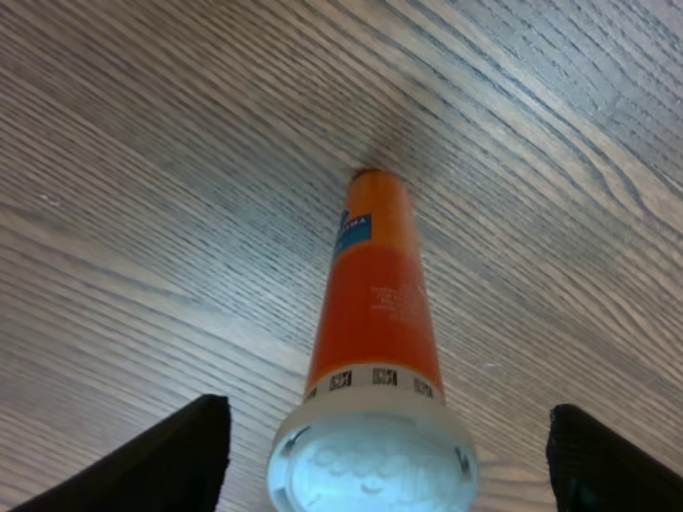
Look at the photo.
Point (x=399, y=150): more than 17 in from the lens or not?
No.
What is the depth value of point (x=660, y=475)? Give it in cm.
Approx. 6.0 cm.
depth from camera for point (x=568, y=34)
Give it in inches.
Approx. 6.3 in.
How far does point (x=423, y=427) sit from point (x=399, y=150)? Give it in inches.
Approx. 5.2 in.
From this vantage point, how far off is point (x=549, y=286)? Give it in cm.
Approx. 20.5 cm.
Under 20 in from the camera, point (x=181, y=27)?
Yes.
